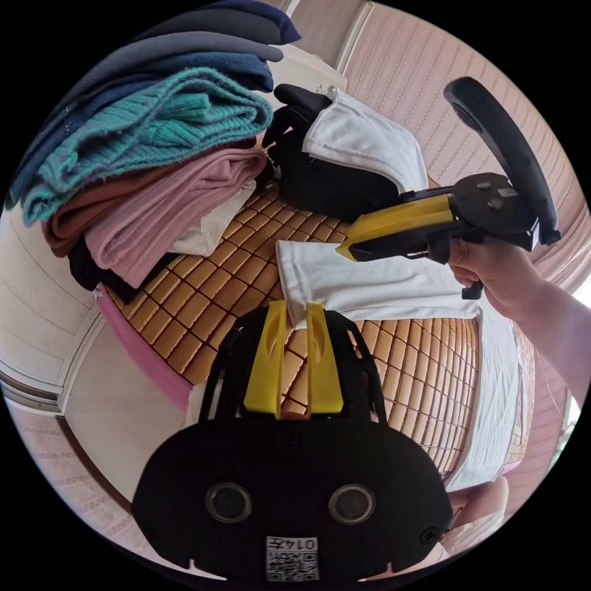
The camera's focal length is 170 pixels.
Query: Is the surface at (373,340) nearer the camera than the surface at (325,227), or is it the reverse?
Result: The surface at (373,340)
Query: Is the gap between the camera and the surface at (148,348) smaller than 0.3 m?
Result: Yes
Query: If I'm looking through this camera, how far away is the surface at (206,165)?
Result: 0.137 m
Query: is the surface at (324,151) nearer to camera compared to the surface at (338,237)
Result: Yes
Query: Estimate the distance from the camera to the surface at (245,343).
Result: 0.084 m
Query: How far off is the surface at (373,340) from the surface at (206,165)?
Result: 0.282 m
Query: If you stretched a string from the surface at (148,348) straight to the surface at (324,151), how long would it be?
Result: 0.288 m
